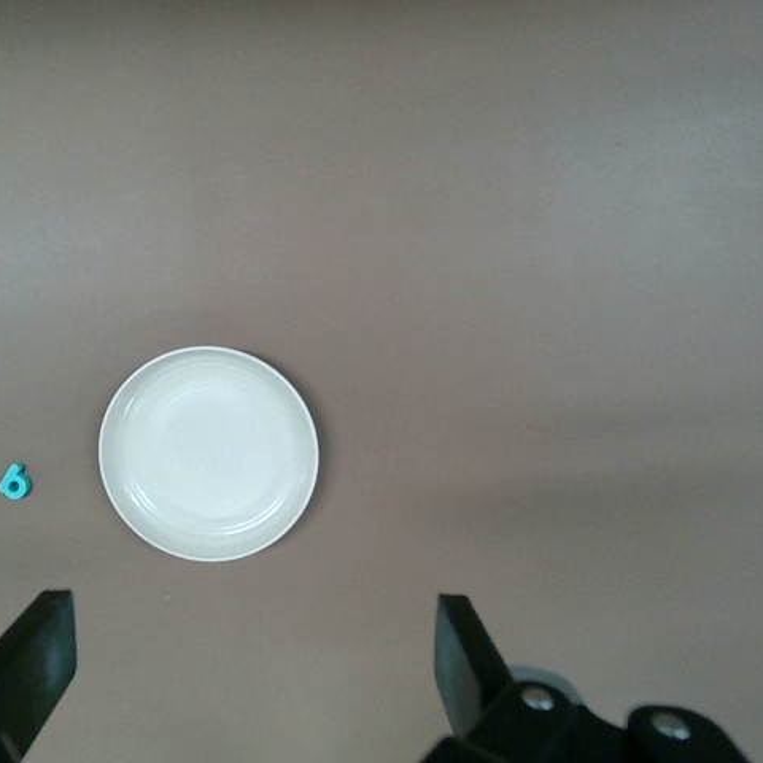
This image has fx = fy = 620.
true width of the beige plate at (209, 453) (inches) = 7.9
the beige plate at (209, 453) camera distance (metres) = 0.572
